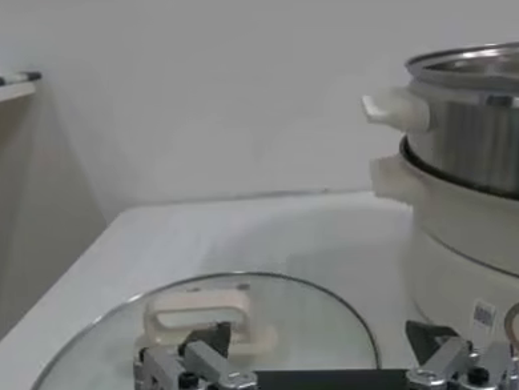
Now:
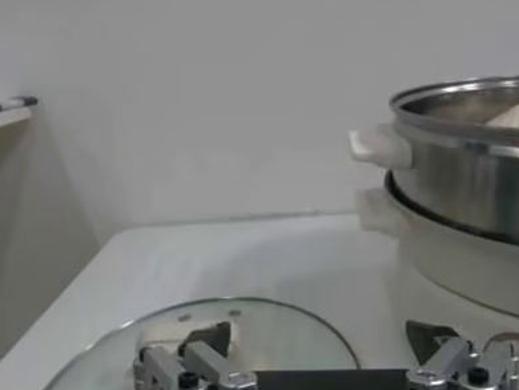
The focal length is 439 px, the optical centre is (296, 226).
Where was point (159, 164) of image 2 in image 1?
[165, 140]
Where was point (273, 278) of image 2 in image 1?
[283, 254]
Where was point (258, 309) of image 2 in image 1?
[269, 284]
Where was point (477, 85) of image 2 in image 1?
[496, 51]
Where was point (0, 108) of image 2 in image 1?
[4, 82]
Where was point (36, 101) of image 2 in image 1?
[40, 76]
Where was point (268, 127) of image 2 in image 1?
[276, 101]
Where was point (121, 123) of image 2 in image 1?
[127, 98]
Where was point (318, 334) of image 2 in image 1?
[330, 308]
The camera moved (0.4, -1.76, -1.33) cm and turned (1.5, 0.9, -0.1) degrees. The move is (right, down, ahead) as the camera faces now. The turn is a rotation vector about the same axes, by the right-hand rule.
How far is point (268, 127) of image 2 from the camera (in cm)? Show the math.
In image 1: (276, 101)
Lens distortion: small
Without the rotation = (276, 101) rotated by (-1.5, -0.9, 0.1) degrees = (269, 113)
Disparity in y = 113 - 127 = -14 px
Pixels from centre = 113 - 226 = -113 px
Depth = (focal length * move down - pixels from centre * move ahead) / disparity = (439 * (-1.76) - (-113) * (-1.33)) / (-14) = (-772.64 - 150.29) / (-14) = -922.93 / (-14) = 65.9 cm
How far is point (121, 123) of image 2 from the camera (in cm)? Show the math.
In image 1: (127, 98)
Lens distortion: small
Without the rotation = (127, 98) rotated by (-1.5, -0.9, 0.1) degrees = (121, 109)
Disparity in y = 109 - 123 = -14 px
Pixels from centre = 109 - 226 = -117 px
Depth = (focal length * move down - pixels from centre * move ahead) / disparity = (439 * (-1.76) - (-117) * (-1.33)) / (-14) = (-772.64 - 155.61) / (-14) = -928.25 / (-14) = 66.3 cm
